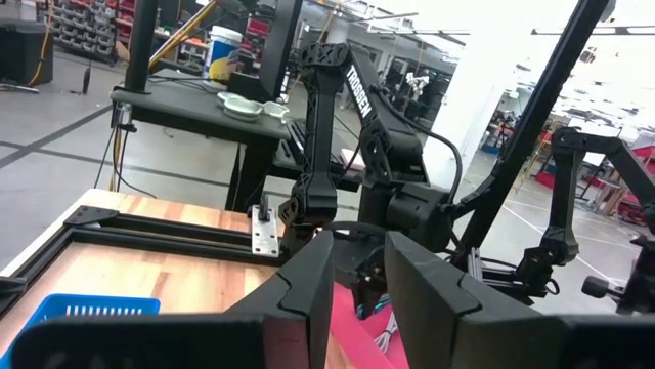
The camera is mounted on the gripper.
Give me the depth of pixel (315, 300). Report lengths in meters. roughly 0.064 meters
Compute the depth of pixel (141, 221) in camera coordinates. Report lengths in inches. roughly 23.8 inches
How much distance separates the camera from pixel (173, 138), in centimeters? roughly 353.7 centimeters
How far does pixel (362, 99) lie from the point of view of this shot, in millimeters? roughly 484 millimeters
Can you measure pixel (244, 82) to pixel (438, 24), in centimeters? roughly 481.1 centimeters
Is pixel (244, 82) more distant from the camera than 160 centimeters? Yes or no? no
